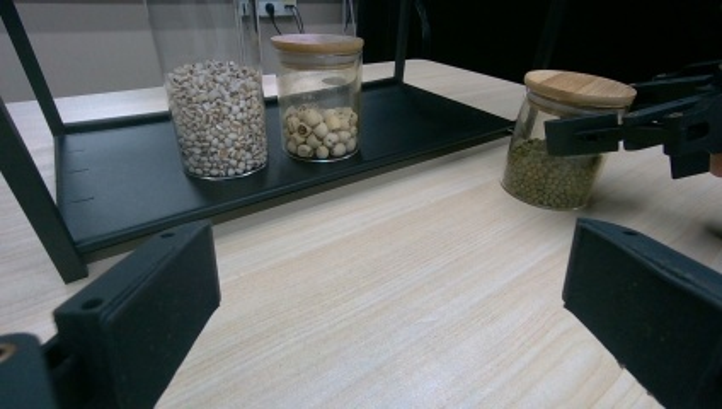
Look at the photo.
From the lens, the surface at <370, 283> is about 17.9 cm away.
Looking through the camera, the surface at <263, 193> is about 22.5 cm away.
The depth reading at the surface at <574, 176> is 23.1 cm.
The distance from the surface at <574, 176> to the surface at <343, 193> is 14.8 cm.
